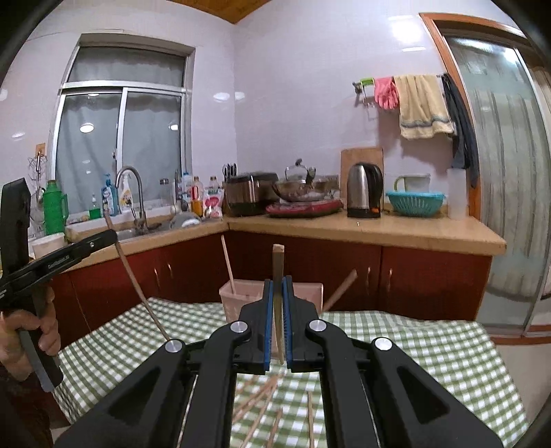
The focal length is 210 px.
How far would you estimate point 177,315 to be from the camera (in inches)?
20.98

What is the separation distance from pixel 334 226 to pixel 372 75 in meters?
1.00

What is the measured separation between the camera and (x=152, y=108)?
128.8 cm

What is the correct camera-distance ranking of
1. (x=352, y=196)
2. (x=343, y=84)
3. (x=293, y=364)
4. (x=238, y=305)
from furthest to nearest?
1. (x=343, y=84)
2. (x=352, y=196)
3. (x=238, y=305)
4. (x=293, y=364)

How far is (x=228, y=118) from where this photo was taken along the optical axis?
5.343ft

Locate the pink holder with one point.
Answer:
(241, 300)

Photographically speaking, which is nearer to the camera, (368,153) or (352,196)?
(352,196)

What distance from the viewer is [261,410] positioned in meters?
0.24

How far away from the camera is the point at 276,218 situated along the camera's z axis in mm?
978

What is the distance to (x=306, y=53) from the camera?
110.9 cm

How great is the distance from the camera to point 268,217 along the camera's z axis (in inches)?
40.47

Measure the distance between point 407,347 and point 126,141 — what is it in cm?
186.9

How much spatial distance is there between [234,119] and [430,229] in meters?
1.74

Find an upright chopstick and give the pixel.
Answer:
(277,258)

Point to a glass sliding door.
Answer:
(499,172)

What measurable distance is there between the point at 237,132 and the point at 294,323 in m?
1.89

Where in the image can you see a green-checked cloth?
[413,345]

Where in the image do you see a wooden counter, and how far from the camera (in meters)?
(396, 231), 0.561 meters

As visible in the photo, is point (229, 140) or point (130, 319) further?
point (229, 140)

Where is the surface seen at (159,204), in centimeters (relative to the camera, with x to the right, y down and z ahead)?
(-85.1, -20.1, 135.7)

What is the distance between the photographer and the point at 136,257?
2.242 feet

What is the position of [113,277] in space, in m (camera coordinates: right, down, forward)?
(-0.612, 0.168, 0.606)
